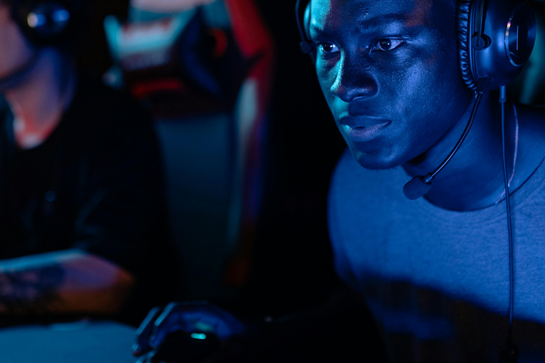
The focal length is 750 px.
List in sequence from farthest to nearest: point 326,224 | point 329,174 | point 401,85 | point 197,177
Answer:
point 329,174
point 197,177
point 326,224
point 401,85

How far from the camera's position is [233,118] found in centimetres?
163

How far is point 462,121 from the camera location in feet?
2.60

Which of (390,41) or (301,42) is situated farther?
(301,42)

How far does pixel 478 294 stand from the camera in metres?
0.84

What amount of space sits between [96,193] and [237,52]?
41 cm

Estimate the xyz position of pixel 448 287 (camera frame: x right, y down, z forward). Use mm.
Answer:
(200, 120, 865)

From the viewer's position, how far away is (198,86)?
161 centimetres

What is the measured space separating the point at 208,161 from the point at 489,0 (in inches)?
41.2

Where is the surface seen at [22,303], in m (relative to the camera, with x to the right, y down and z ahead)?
(-0.41, 0.20, 1.26)

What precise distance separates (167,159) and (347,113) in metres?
1.08

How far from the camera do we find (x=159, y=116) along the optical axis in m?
1.76

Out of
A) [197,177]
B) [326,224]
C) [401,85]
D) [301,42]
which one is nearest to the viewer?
[401,85]

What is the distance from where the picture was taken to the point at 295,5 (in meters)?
0.90

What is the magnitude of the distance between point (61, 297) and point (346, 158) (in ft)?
1.83

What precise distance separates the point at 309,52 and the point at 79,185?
0.85 meters

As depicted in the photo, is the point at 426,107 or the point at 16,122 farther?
the point at 16,122

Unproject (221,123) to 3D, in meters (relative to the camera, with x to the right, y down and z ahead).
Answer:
(-0.11, -0.13, 1.65)

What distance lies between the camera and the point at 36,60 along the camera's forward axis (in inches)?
63.4

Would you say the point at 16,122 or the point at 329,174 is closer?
the point at 16,122

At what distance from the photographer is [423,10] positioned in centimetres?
71

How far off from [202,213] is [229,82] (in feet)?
0.99

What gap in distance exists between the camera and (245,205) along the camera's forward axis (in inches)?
62.4
